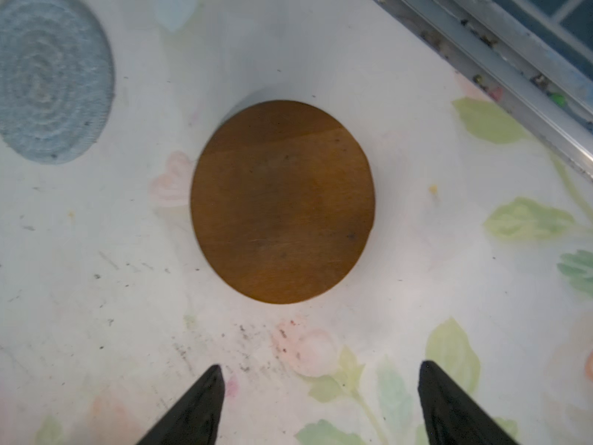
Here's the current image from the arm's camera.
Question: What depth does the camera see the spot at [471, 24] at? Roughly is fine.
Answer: The estimated depth of the spot at [471, 24] from the camera is 14cm.

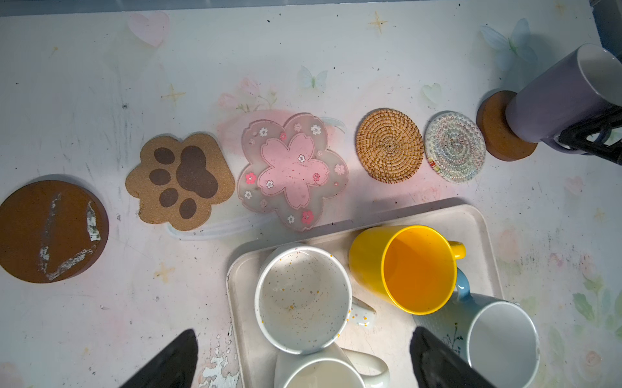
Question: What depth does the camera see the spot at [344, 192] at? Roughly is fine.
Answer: The estimated depth of the spot at [344, 192] from the camera is 31cm.

